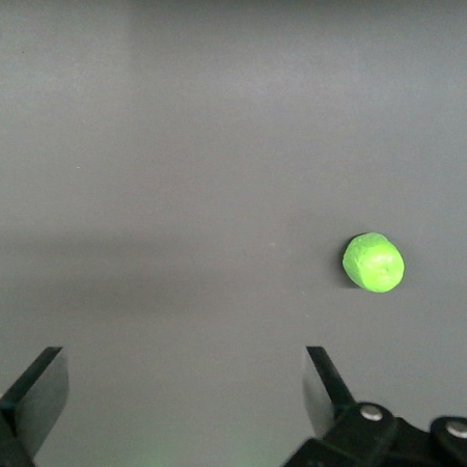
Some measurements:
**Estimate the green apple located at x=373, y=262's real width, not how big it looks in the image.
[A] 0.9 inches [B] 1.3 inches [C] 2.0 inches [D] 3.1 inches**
[D]

